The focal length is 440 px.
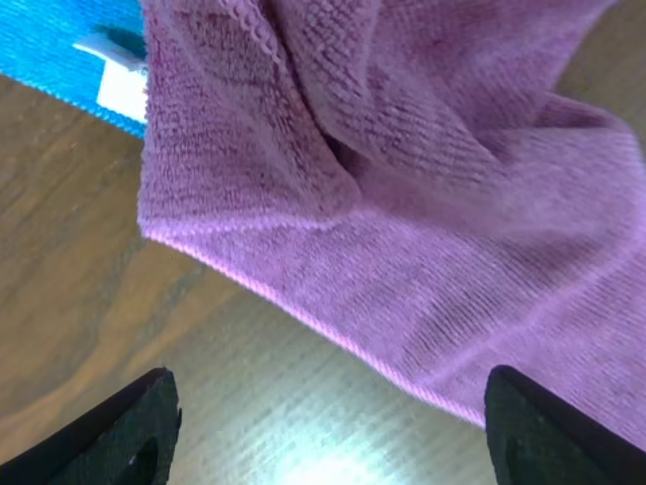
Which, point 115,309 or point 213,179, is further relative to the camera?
point 115,309

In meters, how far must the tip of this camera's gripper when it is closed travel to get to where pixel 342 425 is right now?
0.079

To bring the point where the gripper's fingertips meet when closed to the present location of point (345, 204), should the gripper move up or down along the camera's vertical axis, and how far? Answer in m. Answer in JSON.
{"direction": "up", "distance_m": 0.046}

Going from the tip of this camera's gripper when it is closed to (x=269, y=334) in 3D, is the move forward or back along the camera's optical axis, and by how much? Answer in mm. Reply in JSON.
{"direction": "forward", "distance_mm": 69}

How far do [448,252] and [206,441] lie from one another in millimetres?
117

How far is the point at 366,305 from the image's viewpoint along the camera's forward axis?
0.157 meters

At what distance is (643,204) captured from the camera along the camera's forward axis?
0.117m

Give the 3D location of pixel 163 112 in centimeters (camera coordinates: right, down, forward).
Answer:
(-5.1, -4.1, 13.8)

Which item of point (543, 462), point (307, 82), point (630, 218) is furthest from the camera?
point (630, 218)

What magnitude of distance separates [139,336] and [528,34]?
162 millimetres

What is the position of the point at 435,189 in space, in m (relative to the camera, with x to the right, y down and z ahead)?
(0.027, -0.013, 0.103)

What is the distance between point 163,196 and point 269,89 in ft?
0.211

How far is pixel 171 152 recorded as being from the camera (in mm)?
141

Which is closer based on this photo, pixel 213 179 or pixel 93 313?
pixel 213 179

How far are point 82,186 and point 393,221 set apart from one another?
116 millimetres

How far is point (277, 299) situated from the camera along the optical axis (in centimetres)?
15.9

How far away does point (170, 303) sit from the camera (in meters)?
0.165

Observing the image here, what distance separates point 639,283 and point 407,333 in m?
0.078

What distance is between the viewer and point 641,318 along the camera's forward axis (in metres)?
0.146

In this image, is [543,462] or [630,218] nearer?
[543,462]

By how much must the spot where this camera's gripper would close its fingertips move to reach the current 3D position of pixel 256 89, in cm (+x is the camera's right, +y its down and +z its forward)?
(-1.6, -7.0, 0.6)

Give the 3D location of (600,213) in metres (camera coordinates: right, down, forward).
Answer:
(0.074, -0.008, 0.115)

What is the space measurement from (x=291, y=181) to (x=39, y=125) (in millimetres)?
103

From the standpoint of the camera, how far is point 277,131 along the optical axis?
0.107 meters

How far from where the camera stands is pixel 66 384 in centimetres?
17.1

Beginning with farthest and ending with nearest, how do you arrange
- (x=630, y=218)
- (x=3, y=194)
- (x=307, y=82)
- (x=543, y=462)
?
(x=3, y=194), (x=630, y=218), (x=307, y=82), (x=543, y=462)

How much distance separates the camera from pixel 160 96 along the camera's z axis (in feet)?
0.447
